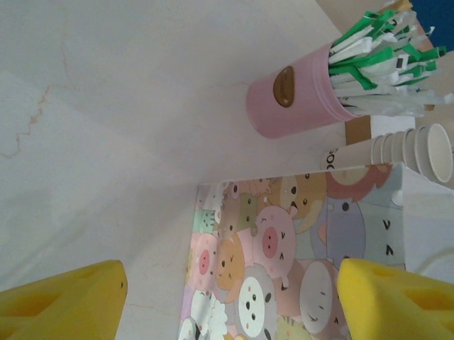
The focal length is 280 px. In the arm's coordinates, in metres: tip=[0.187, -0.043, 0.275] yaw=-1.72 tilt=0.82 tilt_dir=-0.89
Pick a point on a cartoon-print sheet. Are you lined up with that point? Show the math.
Cartoon-print sheet: pixel (272, 240)
Going straight down, the gripper lands at: (92, 225)
Error right in the image ~ 0.109 m
Error up in the image ~ -0.008 m
Image right, in the arm's axes = (cos(yaw), sin(yaw)) = (cos(-1.72), sin(-1.72)) = (-0.149, -0.989)
Image up, in the arm's axes = (-sin(yaw), cos(yaw)) = (0.989, -0.149)
Move = error right * image right + error up * image up = 0.109 * (-0.149, -0.989) + (-0.008) * (0.989, -0.149) = (-0.024, -0.107) m
Target = tip + move = (0.187, -0.043) + (-0.024, -0.107) = (0.163, -0.150) m
Distance to move = sqrt((-0.024)**2 + (-0.107)**2) = 0.110 m
Lined up (within 0.02 m)? 0.110 >= 0.02, so no
